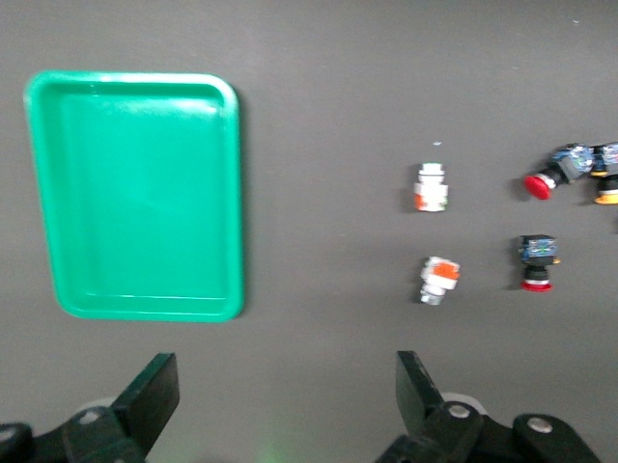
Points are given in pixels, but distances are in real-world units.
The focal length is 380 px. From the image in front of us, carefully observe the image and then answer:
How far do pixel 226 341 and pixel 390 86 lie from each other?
17.03 inches

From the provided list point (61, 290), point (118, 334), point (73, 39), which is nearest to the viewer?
point (73, 39)

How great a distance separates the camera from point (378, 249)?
53.1cm

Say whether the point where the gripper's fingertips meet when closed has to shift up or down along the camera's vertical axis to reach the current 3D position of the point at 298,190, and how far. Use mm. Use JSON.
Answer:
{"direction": "up", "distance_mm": 124}

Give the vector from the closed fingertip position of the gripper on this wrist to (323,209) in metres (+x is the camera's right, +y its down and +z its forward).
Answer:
(0.027, -0.098, 0.354)

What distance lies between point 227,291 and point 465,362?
377 mm

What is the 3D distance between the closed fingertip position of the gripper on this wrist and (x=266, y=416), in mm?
496

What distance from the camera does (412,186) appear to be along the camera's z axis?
509mm

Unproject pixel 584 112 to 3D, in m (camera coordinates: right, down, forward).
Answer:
(0.354, -0.160, 0.481)

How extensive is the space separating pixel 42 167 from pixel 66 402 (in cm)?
38.2

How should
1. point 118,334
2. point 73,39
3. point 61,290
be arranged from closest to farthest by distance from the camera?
1. point 73,39
2. point 61,290
3. point 118,334

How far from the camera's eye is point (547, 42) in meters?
0.462

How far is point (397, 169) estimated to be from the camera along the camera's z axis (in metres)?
0.504

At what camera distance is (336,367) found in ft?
1.892

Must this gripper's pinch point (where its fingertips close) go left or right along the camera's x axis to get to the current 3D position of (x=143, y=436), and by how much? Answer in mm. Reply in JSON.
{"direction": "left", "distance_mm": 45}

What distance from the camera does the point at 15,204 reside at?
0.523 meters

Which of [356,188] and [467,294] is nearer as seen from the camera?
[356,188]

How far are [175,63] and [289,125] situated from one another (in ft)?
0.541

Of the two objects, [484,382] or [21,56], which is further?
[484,382]

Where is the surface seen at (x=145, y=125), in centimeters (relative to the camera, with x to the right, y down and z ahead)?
(-22.1, -14.6, 49.3)

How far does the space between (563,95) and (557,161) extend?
0.282 feet

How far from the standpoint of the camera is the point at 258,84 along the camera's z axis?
1.576 feet

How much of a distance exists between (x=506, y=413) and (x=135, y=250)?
2.045 feet

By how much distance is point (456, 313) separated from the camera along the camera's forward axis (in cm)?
55.2

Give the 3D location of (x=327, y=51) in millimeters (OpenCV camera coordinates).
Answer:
(20, -233, 470)

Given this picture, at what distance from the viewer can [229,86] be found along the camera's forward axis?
48.1 centimetres

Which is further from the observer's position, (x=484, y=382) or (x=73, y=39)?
(x=484, y=382)
